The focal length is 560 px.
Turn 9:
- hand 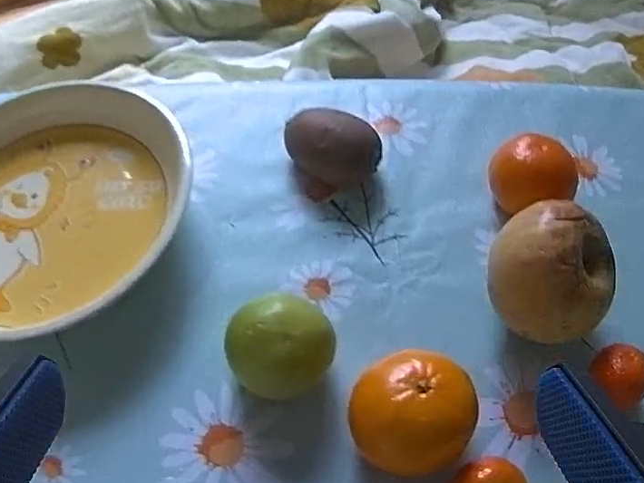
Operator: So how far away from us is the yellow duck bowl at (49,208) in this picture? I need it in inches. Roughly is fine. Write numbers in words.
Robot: thirteen inches
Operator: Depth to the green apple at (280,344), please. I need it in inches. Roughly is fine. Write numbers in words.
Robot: nine inches
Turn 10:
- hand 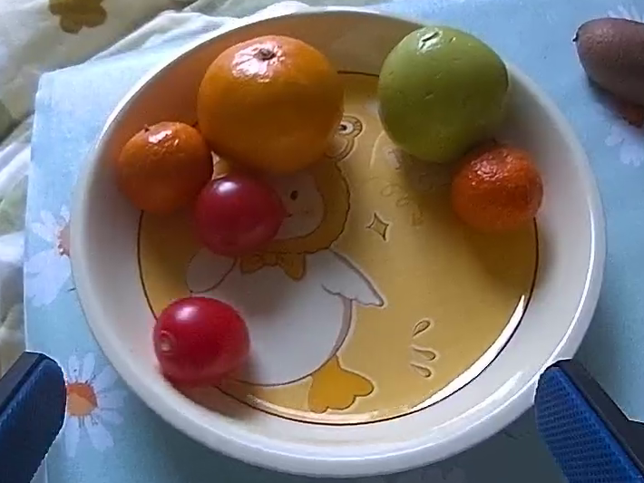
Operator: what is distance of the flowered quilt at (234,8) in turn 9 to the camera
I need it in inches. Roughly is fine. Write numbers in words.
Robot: thirty inches
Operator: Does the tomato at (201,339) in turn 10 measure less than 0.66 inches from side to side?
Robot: nope
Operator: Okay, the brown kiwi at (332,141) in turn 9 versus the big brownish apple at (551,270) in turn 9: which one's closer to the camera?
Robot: the big brownish apple
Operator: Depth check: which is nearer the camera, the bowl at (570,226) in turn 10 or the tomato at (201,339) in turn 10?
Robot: the tomato
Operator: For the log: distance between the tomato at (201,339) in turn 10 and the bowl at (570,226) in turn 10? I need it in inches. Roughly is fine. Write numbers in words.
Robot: five inches
